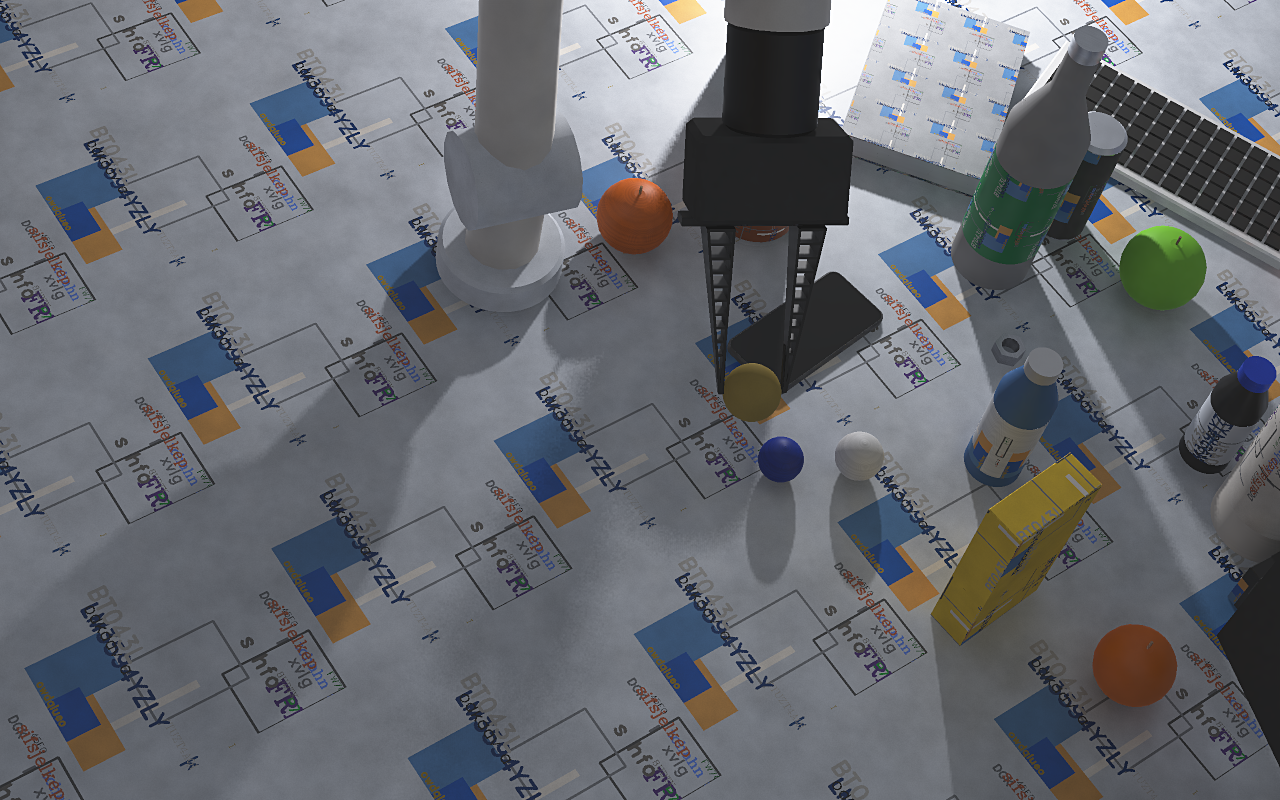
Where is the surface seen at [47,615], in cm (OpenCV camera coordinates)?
(-46.7, 17.0, 166.0)

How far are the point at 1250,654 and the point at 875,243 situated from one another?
0.543 m

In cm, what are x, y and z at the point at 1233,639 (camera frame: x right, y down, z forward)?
(47.9, 19.3, 170.2)

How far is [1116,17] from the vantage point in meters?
2.224

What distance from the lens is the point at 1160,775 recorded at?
5.668 feet

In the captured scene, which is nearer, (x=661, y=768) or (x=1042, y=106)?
(x=661, y=768)

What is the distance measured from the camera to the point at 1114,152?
193.1cm

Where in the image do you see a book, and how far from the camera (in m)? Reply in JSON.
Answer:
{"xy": [935, 92], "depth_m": 2.084}

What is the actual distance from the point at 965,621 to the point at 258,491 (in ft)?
1.954

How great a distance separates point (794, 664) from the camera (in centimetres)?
173.5

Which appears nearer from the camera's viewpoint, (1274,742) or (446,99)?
(1274,742)

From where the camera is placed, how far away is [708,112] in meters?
2.062

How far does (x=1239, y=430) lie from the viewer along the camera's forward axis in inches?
72.72

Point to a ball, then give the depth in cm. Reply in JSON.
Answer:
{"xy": [859, 456], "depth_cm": 181.3}

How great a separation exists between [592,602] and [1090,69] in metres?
0.613

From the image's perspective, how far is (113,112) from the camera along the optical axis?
6.406 ft

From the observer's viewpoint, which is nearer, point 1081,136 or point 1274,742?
point 1274,742

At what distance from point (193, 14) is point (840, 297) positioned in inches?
26.82

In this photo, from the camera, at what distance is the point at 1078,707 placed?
68.96 inches
